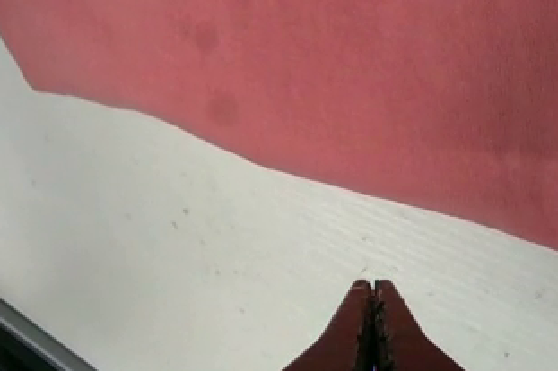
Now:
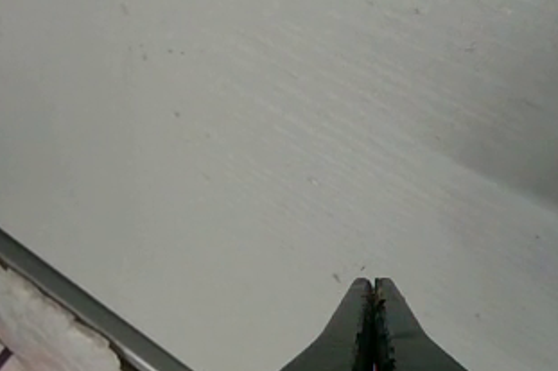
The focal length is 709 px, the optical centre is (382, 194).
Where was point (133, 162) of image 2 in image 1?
[210, 339]
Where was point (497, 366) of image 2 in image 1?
out of view
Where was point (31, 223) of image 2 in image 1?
out of view
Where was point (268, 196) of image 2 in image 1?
hidden
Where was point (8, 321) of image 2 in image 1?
out of view
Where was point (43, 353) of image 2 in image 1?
out of view
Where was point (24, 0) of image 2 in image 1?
[129, 228]
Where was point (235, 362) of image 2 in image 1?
out of view
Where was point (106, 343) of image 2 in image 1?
out of view
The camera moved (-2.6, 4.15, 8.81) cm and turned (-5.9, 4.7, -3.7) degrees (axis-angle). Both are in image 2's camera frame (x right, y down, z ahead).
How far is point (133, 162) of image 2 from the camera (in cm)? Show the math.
Match in image 1: (210, 339)
Lens distortion: small
With the camera's turn undone = (210, 339) rotated by (5.9, -4.7, 3.7) degrees = (143, 253)
Shift in y = 253 - 162 = 91 px
Pixels from centre = 253 - 194 = 59 px
Depth = (focal length * move down - pixels from centre * move ahead) / shift = (709 * 4.15 - 59 * 8.81) / 91 = (2942.35 - 519.79) / 91 = 2422.56 / 91 = 26.6 cm
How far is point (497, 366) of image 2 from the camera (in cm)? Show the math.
Match in image 1: out of view, so can't triangulate
Depth: about 20.5 cm
